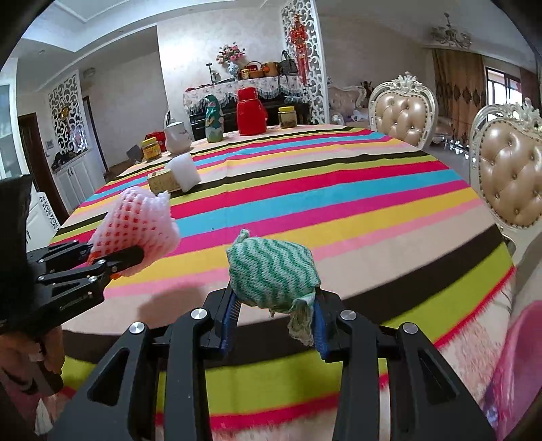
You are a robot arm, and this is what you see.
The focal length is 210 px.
What distance separates point [184, 74] from the camera? In cm, please. Answer: 208.4 cm
Is the distance from the camera to point [245, 386] greater than the distance to point [153, 258]? Answer yes or no. Answer: no
Which object has the greater depth, point [229, 106] or point [329, 165]? Answer: point [229, 106]
Please report the distance between the lens and point [213, 73]. In cm, please. Answer: 219.6 cm
Estimate depth: point [384, 111]. In cm, please. Answer: 105.5 cm
Determine the distance from point [329, 165] to point [153, 258]. In cm, please. Answer: 43.3 cm
